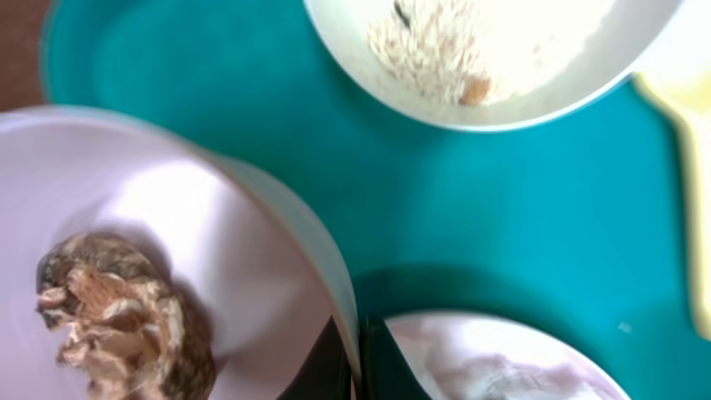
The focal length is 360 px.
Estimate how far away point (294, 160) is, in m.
0.178
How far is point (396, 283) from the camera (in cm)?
18.5
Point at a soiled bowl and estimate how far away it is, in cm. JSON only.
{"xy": [636, 21], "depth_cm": 11.4}
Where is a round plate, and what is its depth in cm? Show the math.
Location: (517, 226)
Opposite edges: (42, 56), (683, 258)
Apparent size = sqrt((683 - 42)^2 + (258 - 56)^2) = 672 px
True size ≈ 31.1 cm
Distance = focal length * true size / apparent size = 360 * 31.1 / 672 = 16.7 cm
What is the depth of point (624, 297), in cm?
16.9
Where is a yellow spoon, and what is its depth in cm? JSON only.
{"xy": [672, 78], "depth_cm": 13.8}
